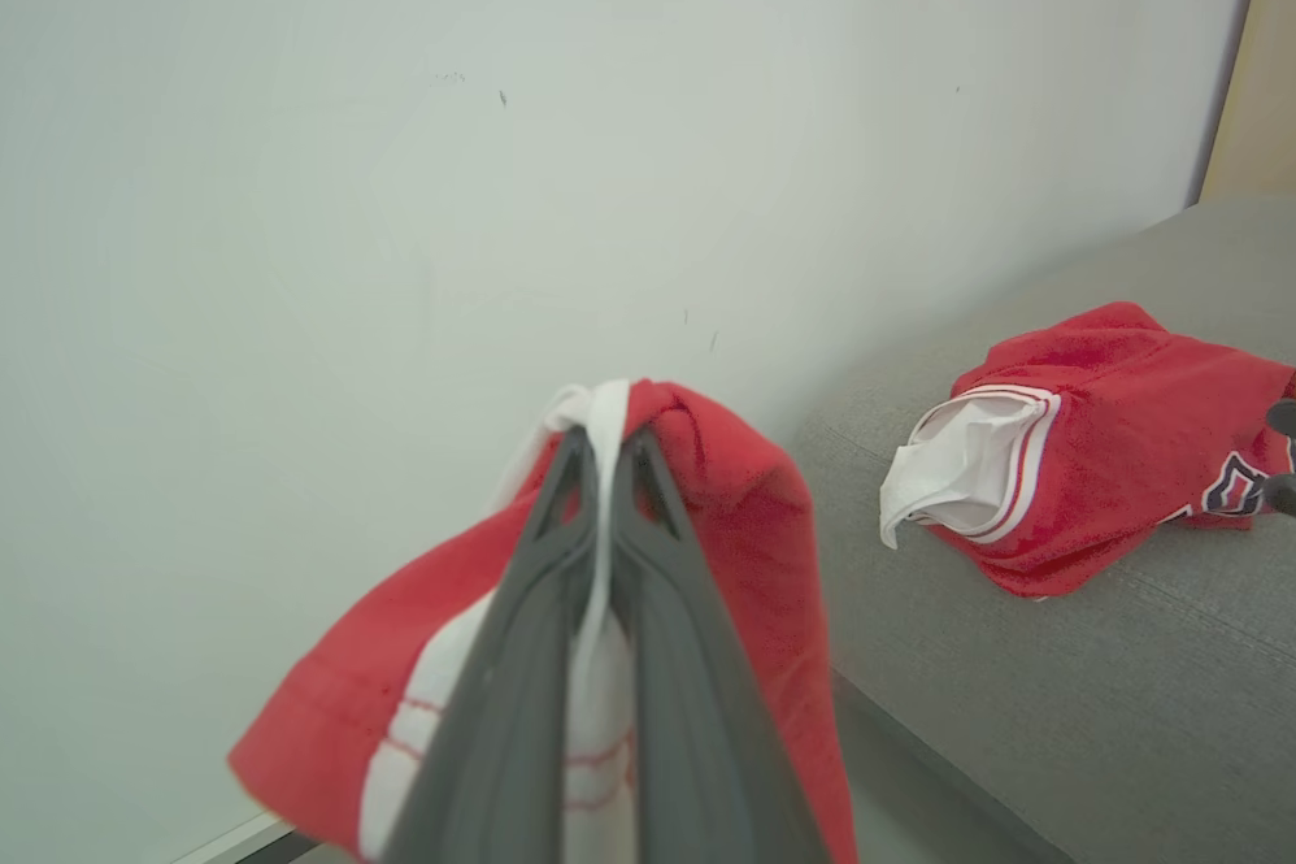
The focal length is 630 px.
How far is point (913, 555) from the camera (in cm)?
45.0
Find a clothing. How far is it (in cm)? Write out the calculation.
Location: (1095, 439)
Edges: (1045, 329), (1125, 553)
Size in the image = √((1125 - 1045)² + (553 - 329)²) = 238 px
True size ≈ 14.6 cm
Distance from the camera = focal length × true size / size in the image = 630 × 14.6 / 238 = 38.6 cm
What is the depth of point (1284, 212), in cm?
82.5
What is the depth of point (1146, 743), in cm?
34.2
